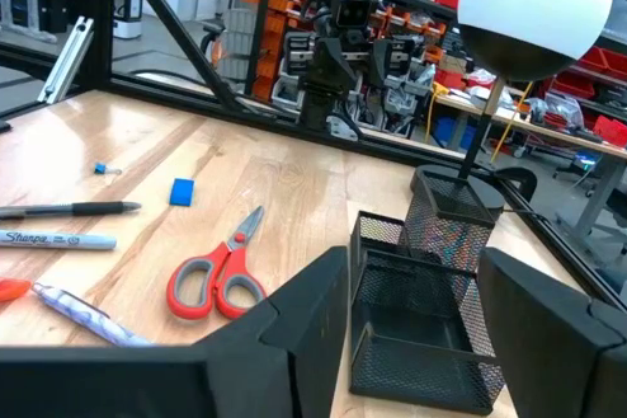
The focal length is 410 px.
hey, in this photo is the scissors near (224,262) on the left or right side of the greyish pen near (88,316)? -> right
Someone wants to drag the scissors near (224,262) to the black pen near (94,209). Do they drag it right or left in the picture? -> left
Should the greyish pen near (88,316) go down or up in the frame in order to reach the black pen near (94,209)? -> up
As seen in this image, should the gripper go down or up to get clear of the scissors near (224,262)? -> up
